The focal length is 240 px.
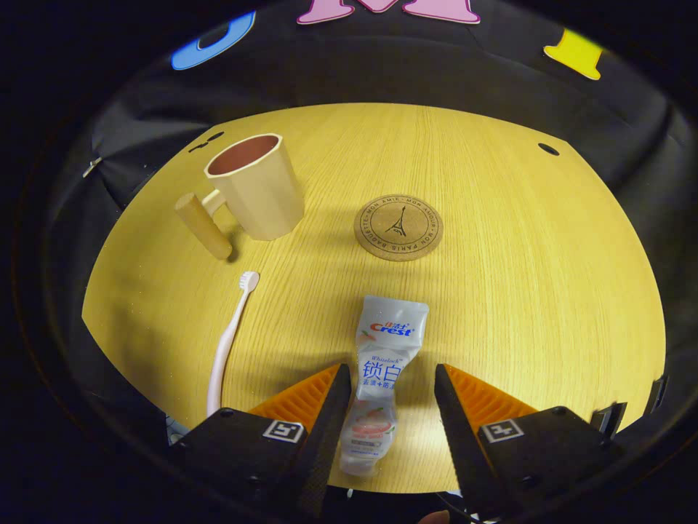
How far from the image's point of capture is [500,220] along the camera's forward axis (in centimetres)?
22.9

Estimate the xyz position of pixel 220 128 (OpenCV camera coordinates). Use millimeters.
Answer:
(-422, -465, 532)

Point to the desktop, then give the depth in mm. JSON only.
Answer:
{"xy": [536, 291], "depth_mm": 176}

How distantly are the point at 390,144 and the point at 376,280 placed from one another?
275mm

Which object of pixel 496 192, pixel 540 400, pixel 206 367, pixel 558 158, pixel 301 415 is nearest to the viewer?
pixel 301 415

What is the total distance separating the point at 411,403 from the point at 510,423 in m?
0.110

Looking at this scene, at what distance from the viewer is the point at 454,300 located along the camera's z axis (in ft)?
0.616

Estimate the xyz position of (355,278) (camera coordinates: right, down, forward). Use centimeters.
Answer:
(0.6, 1.7, 21.4)

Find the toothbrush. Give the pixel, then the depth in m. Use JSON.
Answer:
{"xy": [227, 342], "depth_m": 0.187}

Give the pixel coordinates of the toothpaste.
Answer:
(383, 364)

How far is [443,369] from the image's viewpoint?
0.127 m

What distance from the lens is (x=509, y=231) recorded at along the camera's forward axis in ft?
0.717

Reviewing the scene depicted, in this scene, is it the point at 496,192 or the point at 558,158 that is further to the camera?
the point at 558,158

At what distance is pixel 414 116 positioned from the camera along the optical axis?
1.328 feet

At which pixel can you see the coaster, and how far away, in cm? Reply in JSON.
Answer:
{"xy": [398, 227], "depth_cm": 23.8}

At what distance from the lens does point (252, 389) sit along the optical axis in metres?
0.167

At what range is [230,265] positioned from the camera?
244mm

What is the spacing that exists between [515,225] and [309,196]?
25.7 centimetres

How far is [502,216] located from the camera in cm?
23.1

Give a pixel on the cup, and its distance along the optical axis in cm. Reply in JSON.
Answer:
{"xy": [254, 185], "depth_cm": 18.3}

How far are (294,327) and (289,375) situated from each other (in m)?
0.048

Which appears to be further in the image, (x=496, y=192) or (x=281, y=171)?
(x=496, y=192)
